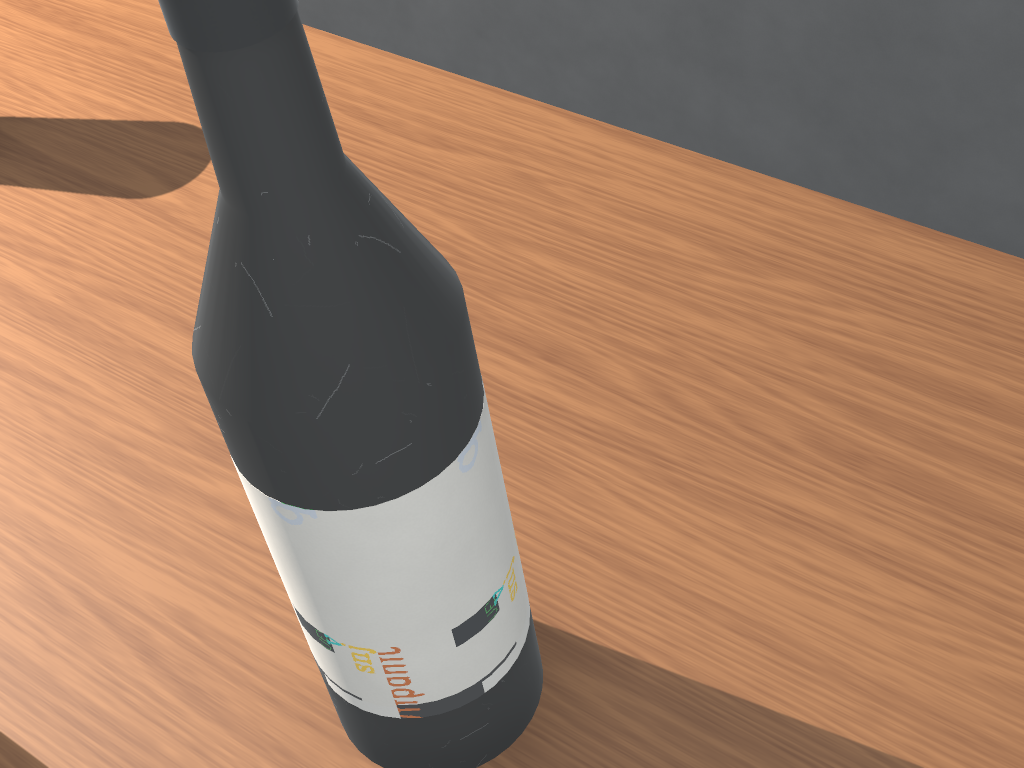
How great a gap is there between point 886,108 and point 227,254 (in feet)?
2.19

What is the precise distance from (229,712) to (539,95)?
2.286ft

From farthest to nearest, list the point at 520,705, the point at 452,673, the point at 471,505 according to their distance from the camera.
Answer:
the point at 520,705 > the point at 452,673 > the point at 471,505

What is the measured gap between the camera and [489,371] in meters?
0.65

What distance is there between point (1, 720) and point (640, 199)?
0.36m

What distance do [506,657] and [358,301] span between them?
0.17 metres

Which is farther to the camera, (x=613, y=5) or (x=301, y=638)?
(x=613, y=5)

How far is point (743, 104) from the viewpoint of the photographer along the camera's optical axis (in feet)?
3.35

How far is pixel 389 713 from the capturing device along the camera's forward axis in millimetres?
488

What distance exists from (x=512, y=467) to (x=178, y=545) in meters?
0.14

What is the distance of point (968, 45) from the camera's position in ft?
2.89

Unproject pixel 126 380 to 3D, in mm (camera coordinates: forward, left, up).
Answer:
(673, 174, 2)

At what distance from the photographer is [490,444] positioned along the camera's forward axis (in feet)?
1.44

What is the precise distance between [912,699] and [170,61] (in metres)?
0.55

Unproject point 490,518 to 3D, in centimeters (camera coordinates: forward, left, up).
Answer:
(44.8, 0.6, -4.0)

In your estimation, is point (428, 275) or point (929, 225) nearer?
point (428, 275)

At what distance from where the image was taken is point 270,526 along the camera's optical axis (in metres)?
0.43

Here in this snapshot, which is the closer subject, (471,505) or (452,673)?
(471,505)

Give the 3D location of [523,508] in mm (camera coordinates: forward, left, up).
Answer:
(594, -5, -49)

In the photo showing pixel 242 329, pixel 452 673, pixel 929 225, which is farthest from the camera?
pixel 929 225

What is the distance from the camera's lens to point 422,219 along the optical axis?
72.3cm

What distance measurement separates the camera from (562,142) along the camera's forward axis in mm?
750

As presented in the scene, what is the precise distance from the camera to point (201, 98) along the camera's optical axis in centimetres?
34.2
